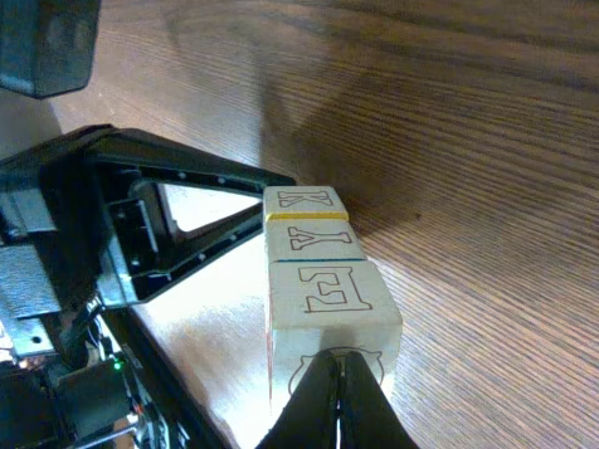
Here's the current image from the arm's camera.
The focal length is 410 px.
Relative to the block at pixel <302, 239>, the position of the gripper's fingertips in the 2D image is lower.
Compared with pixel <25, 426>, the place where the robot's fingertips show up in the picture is higher.
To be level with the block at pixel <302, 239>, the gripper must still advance 1.6 in.
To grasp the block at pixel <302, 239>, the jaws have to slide left.
